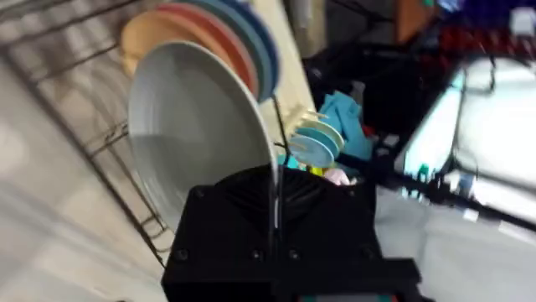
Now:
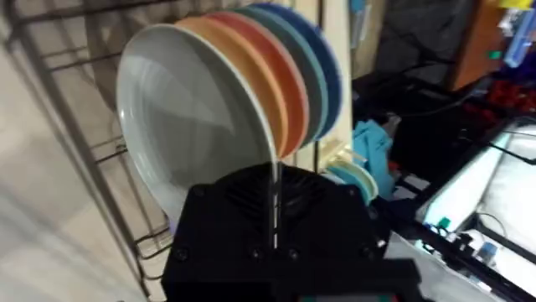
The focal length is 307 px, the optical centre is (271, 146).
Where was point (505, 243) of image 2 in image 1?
[480, 174]
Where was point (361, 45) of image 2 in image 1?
[310, 23]
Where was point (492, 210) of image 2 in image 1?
[466, 148]
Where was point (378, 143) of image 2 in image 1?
[349, 111]
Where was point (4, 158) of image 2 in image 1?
[13, 164]
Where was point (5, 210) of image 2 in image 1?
[24, 210]
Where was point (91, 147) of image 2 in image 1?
[85, 144]
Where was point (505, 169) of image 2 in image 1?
[468, 107]
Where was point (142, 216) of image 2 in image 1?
[143, 201]
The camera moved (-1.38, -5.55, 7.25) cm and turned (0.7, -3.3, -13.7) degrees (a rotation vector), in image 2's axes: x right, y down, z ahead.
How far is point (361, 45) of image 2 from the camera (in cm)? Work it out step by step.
Same point in image 1: (310, 23)
Lens distortion: small
Without the rotation = (310, 23) rotated by (-0.7, 3.3, 13.7) degrees = (356, 41)
Disparity in x = 356 − 361 = -5 px, too small to triangulate
Depth ≈ 204.1 cm
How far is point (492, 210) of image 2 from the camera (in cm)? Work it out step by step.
Same point in image 1: (466, 148)
Lens distortion: small
Without the rotation = (466, 148) rotated by (-0.7, 3.3, 13.7) degrees = (485, 202)
Disparity in y = 202 − 210 = -8 px, too small to triangulate
Depth ≈ 253.6 cm
